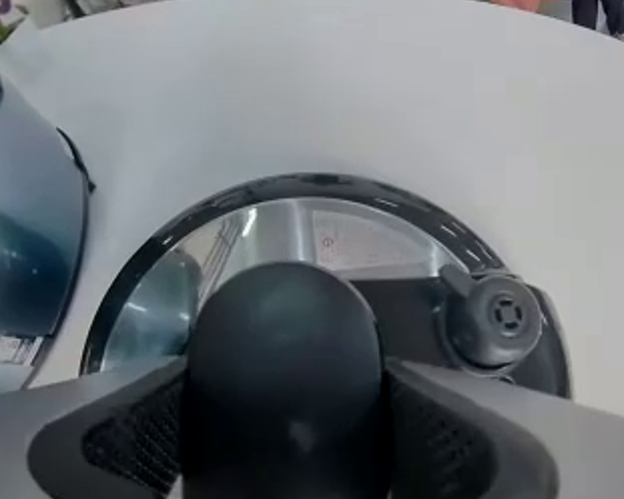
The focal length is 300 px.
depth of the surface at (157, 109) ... 9.4 in.
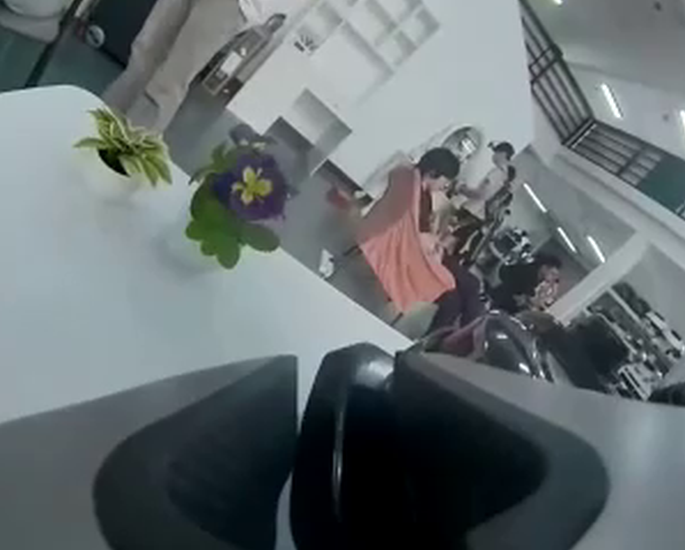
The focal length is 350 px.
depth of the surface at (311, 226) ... 102.4 in.
